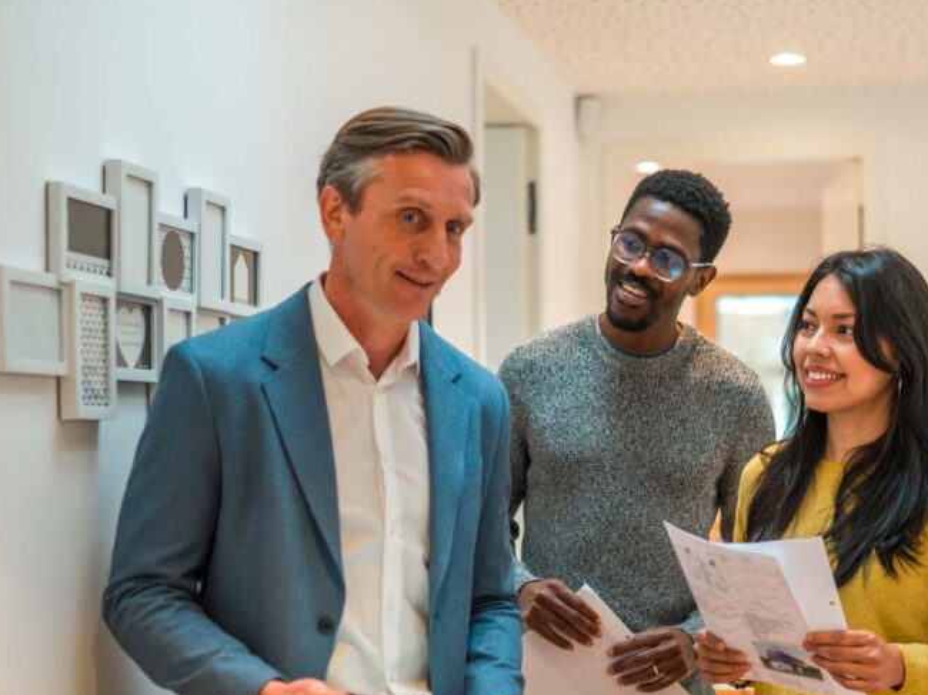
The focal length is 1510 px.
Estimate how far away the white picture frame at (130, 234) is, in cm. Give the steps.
Endpoints: (130, 162), (130, 291)
Real size ≈ 15.9 cm
Size in the image = 291 − 162 = 129 px
Depth = focal length × real size ÷ size in the image = 1510 × 15.9 ÷ 129 = 186.1 cm
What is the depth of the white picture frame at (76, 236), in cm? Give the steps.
Endpoints: (79, 187), (79, 275)
Real size ≈ 10.1 cm
Size in the image = 275 − 187 = 88 px
Depth = focal length × real size ÷ size in the image = 1510 × 10.1 ÷ 88 = 173.3 cm
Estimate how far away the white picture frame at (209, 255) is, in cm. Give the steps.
Endpoints: (204, 188), (209, 309)
Real size ≈ 16.8 cm
Size in the image = √((209 − 204)² + (309 − 188)²) = 121 px
Depth = focal length × real size ÷ size in the image = 1510 × 16.8 ÷ 121 = 209.7 cm
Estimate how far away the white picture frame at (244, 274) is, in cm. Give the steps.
Endpoints: (244, 238), (244, 313)
Real size ≈ 11.3 cm
Size in the image = 313 − 238 = 75 px
Depth = focal length × real size ÷ size in the image = 1510 × 11.3 ÷ 75 = 227.5 cm
